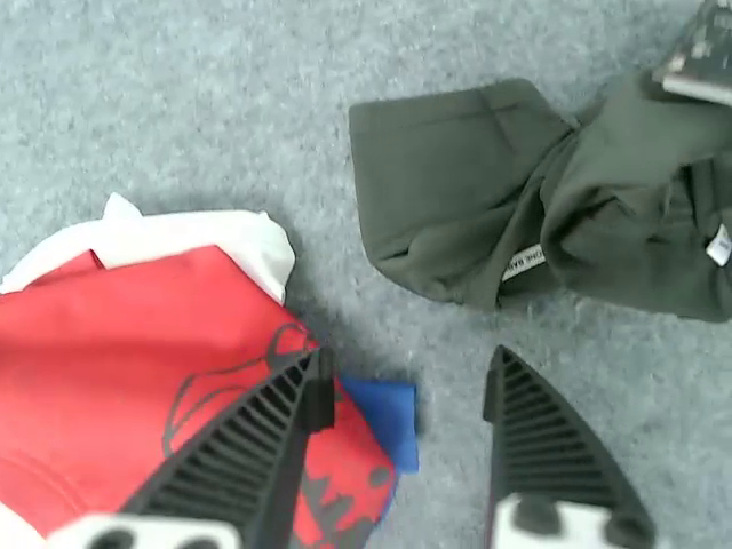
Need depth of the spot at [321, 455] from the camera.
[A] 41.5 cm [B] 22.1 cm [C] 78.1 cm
[B]
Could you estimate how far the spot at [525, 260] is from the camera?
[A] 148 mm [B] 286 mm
[B]
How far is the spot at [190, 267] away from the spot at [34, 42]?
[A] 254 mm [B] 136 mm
[A]
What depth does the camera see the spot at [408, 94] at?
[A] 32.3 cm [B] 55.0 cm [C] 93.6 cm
[A]
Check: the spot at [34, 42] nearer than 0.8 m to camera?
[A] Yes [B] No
[A]
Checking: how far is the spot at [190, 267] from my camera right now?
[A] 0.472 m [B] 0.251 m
[B]
